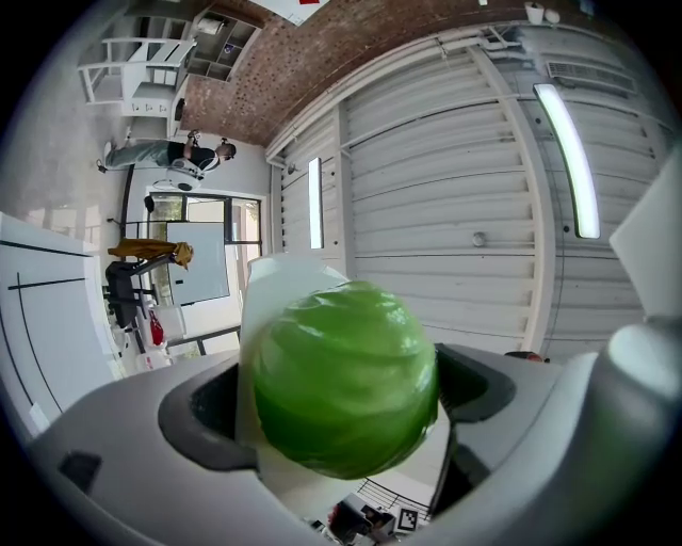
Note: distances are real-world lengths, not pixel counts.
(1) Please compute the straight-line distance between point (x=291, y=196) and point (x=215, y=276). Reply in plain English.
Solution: I'd say 1.92 m.
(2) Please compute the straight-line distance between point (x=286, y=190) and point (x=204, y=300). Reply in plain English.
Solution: I'd say 2.45 m.
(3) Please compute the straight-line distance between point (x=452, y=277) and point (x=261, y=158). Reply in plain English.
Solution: I'd say 3.85 m.
